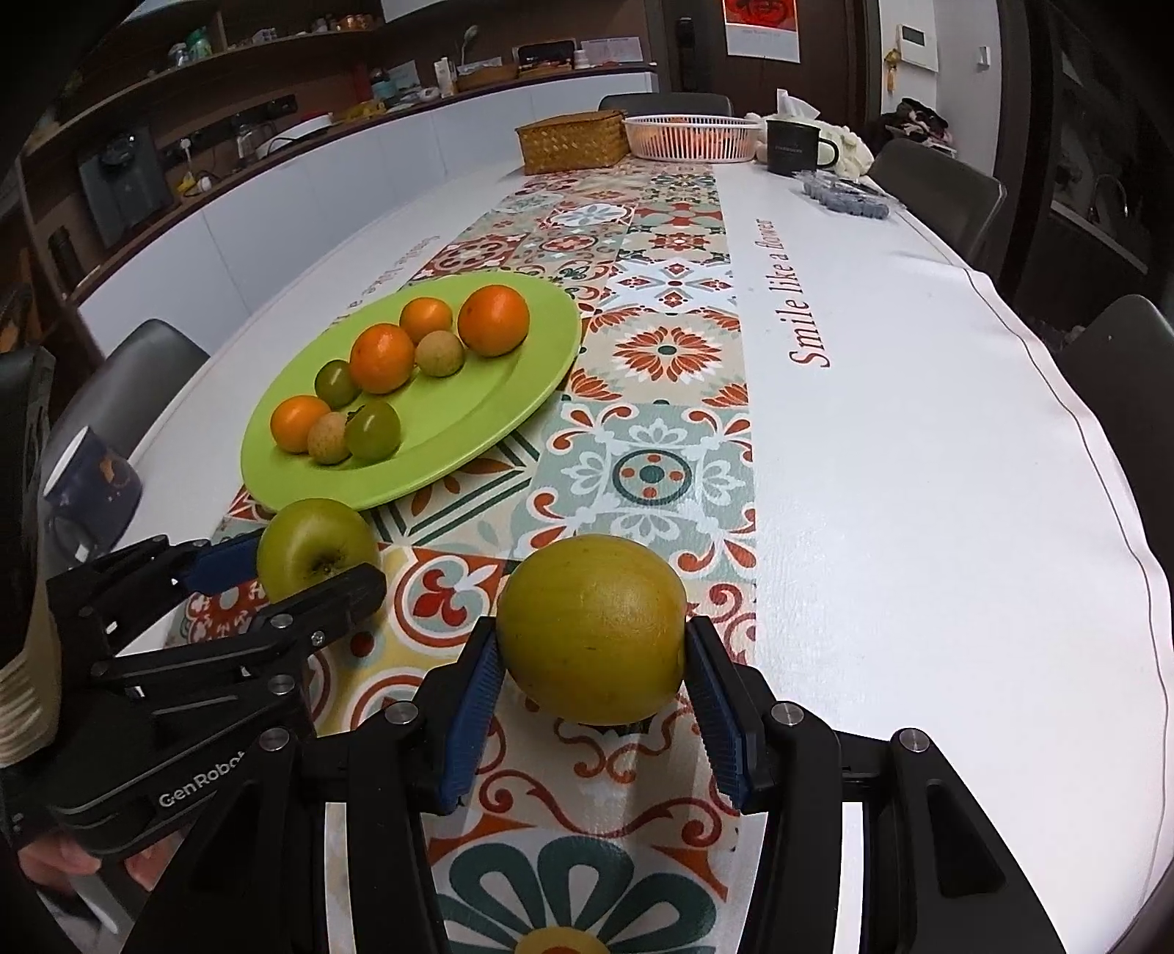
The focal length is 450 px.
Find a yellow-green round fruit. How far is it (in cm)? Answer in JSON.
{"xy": [593, 610], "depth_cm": 9.4}
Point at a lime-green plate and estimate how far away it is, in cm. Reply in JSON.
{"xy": [458, 415], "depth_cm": 22.0}
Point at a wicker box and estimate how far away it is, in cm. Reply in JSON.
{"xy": [580, 140], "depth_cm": 57.2}
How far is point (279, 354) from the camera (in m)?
0.338
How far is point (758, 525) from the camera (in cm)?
16.8
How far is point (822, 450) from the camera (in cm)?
18.7
